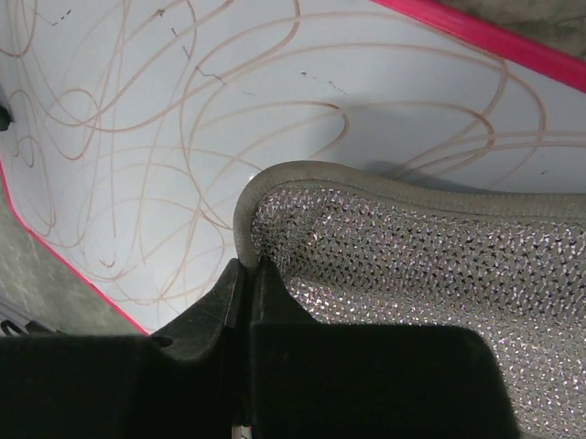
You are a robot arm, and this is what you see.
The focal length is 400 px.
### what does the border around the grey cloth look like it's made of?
fabric trim

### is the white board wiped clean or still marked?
still marked with scribbles

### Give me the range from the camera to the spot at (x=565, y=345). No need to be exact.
Roughly 13 centimeters.

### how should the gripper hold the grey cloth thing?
pinch it firmly by its edge and keep it flat as you move it.

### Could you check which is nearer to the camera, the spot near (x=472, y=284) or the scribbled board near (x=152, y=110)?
The spot near (x=472, y=284).

